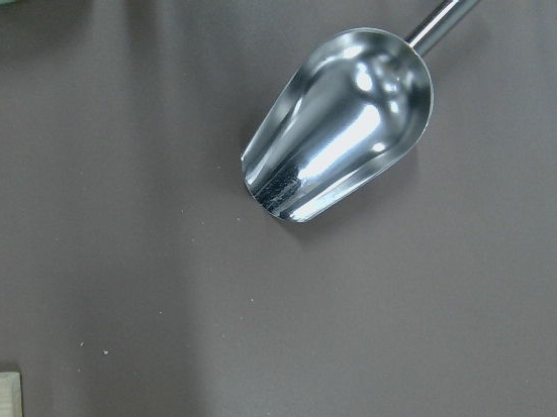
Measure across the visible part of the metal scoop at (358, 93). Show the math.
Real size ≈ 9.6 cm
Edges: (313, 53), (415, 144)
Apparent size = sqrt((415 - 313)^2 + (144 - 53)^2) = 137 px
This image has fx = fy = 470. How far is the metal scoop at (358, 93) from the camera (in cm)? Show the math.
Depth = focal length * real size / apparent size = 470 * 9.6 / 137 = 32.9 cm
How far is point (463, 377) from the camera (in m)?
0.356
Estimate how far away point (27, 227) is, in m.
0.363
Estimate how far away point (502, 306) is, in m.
0.357
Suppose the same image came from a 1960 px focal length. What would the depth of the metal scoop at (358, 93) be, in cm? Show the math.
Depth = focal length * real size / apparent size = 1960 * 9.6 / 137 = 137.3 cm
